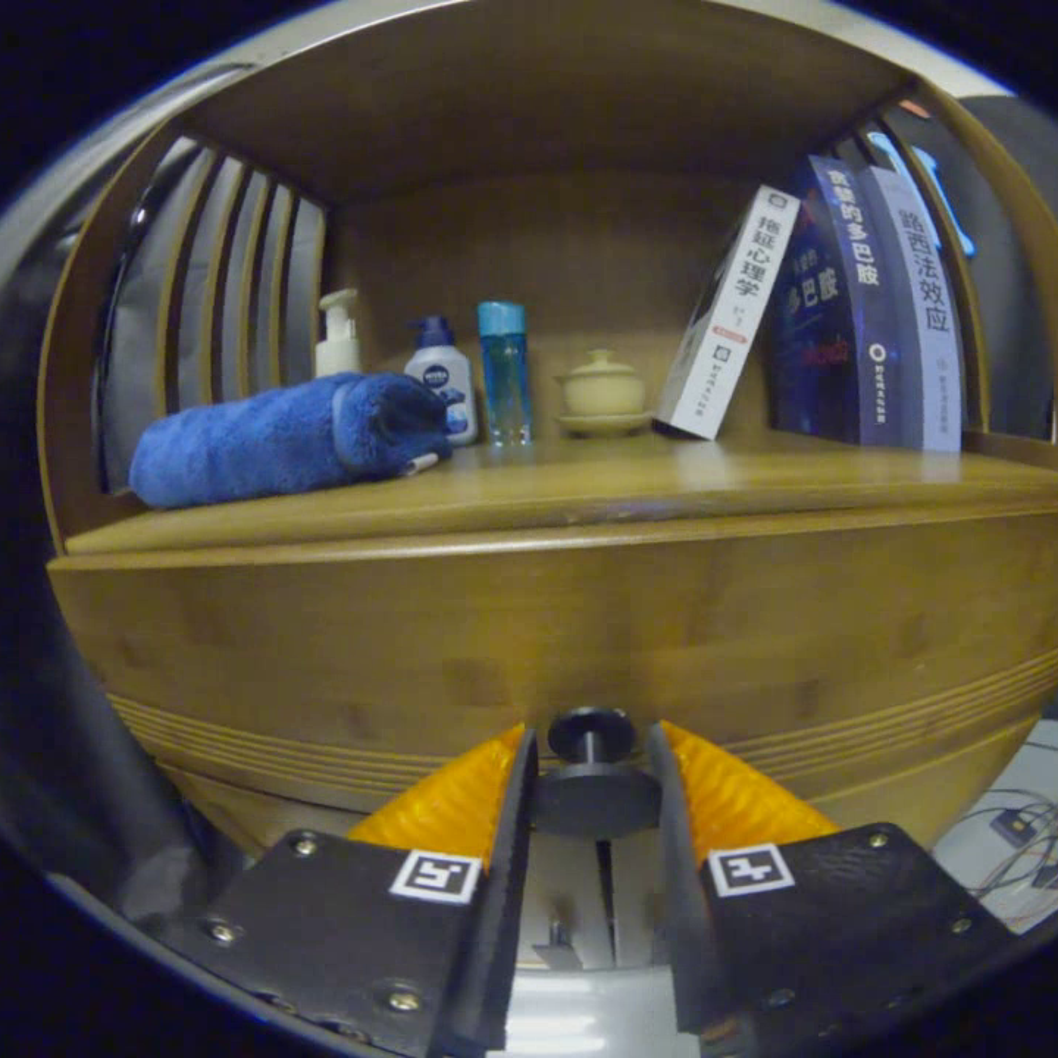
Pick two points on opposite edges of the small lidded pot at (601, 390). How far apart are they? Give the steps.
Real size: about 6.6 cm
Edges: (561, 395), (645, 389)
Size in the image = sqrt((645 - 561)^2 + (395 - 389)^2) = 84 px
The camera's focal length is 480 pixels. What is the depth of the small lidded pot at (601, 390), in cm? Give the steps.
Distance = focal length * real size / size in the image = 480 * 6.6 / 84 = 37.7 cm
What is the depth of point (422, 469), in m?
0.246
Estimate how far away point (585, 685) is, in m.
0.148
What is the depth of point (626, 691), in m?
0.149
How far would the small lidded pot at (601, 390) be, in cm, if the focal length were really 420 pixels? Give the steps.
Distance = focal length * real size / size in the image = 420 * 6.6 / 84 = 33.0 cm
